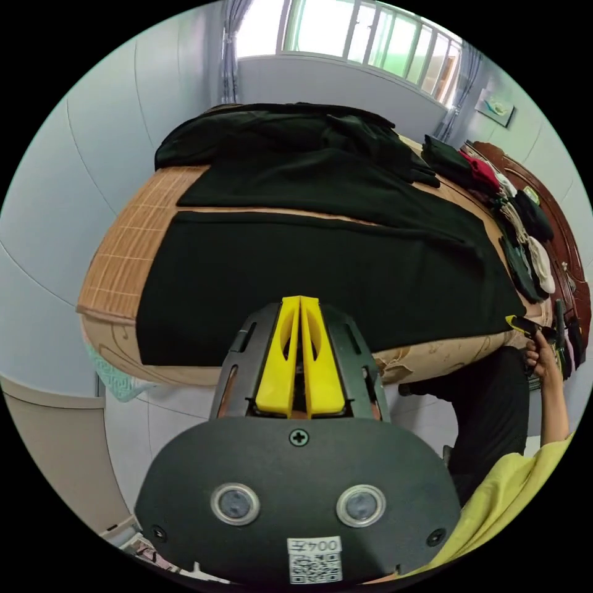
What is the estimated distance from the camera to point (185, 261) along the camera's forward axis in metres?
0.271

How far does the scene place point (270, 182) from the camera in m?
0.388

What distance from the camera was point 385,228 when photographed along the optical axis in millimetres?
354

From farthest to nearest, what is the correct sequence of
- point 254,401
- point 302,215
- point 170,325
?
point 302,215, point 170,325, point 254,401

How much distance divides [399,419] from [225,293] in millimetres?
1077

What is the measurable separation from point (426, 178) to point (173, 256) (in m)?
0.941

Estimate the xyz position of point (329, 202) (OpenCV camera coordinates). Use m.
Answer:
(0.075, -0.241, 0.375)

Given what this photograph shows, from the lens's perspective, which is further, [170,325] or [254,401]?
[170,325]

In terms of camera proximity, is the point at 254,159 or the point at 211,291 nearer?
the point at 211,291

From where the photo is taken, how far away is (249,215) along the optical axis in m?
0.326

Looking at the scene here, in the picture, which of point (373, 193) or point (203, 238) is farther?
point (373, 193)

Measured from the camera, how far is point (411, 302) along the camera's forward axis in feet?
0.972

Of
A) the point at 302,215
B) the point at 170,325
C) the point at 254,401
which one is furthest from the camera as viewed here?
the point at 302,215

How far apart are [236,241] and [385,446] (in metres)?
0.336

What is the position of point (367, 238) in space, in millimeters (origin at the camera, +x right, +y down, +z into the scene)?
(146, -136, 339)

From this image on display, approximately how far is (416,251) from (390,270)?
112 millimetres

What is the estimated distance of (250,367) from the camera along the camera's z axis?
0.240ft

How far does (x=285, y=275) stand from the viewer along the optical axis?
0.286 m

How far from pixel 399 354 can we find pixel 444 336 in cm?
12.3

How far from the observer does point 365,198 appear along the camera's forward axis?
15.47 inches

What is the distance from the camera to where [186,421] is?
690 mm

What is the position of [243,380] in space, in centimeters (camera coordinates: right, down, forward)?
(-2.4, 3.3, 6.8)

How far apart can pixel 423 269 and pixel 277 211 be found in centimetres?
35.4
